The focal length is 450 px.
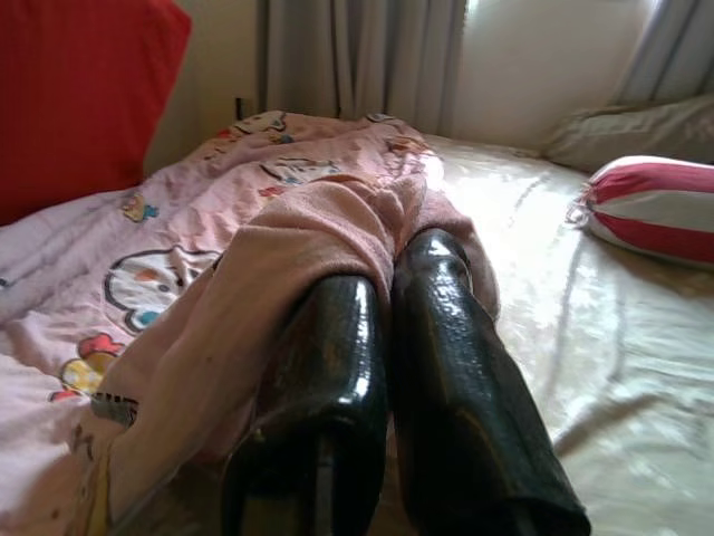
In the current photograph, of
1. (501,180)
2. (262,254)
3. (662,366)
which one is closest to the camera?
(262,254)

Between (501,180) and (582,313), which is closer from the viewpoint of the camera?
(582,313)

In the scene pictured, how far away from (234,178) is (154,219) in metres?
0.24

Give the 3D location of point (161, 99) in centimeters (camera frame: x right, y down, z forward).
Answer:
(-37.5, -32.4, 88.0)

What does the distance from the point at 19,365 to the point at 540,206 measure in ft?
3.65

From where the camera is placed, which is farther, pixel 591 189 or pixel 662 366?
pixel 591 189

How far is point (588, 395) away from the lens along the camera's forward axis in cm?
58.4

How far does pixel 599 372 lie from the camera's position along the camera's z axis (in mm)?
627

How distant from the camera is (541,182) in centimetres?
131.5

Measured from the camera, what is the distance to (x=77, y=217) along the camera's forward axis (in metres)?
0.76

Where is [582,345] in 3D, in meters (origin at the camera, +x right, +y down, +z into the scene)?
(0.356, 0.125, 0.680)

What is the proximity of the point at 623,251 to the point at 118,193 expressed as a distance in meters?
1.07

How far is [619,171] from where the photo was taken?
0.95m

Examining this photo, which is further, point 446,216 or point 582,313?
point 582,313

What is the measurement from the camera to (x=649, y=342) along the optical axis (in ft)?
2.33

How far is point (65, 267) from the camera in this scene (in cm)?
64.7

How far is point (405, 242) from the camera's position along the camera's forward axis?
9.4cm

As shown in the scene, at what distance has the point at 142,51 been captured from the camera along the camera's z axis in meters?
0.80

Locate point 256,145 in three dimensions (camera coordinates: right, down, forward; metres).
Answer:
(-0.253, -0.315, 1.187)

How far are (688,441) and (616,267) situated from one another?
0.45 metres

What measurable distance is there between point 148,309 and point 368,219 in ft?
1.95

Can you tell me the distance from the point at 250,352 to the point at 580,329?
0.75 meters

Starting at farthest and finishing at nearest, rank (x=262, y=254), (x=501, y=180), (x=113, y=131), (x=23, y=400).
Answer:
(x=501, y=180), (x=113, y=131), (x=23, y=400), (x=262, y=254)
